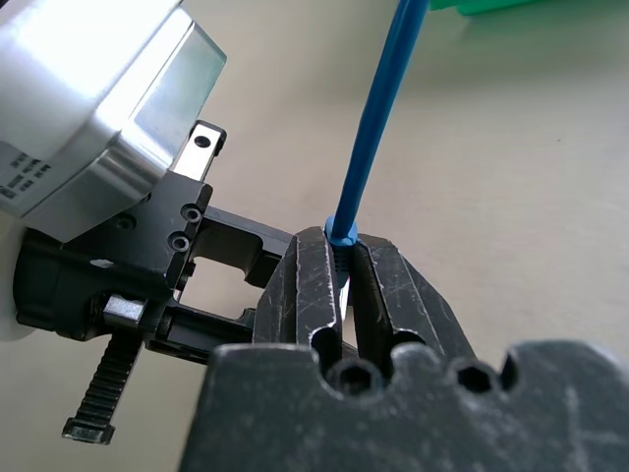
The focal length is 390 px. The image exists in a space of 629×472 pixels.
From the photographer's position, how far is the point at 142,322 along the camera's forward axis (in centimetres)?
10.0

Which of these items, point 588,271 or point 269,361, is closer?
point 269,361

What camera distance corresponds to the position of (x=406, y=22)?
2.70 inches

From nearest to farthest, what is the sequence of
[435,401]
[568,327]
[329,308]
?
[435,401]
[329,308]
[568,327]

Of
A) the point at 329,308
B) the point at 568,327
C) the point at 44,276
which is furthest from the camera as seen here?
the point at 568,327

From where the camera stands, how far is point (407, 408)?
4.3 centimetres

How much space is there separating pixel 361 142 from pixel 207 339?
0.070m

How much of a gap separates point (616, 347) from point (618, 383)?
0.081m

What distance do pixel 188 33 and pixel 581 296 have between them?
0.419ft

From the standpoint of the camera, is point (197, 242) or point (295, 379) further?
point (197, 242)

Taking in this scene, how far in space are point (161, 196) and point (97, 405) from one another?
0.059m

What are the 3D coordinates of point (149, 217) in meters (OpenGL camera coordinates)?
(-0.043, 0.005, -0.104)

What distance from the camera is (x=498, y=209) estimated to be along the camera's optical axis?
139 mm

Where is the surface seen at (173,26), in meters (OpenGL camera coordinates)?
(-0.026, 0.040, -0.073)

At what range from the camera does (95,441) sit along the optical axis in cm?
10.1

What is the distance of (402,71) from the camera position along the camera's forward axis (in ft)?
0.242

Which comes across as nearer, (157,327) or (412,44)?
(412,44)

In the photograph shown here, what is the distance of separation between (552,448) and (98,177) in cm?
7.6

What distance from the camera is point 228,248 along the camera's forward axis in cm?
13.2

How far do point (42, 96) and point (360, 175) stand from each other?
6.0 cm

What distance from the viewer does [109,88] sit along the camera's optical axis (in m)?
0.065

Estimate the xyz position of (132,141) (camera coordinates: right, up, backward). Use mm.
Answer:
(-31, 17, -68)

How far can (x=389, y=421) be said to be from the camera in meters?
0.042
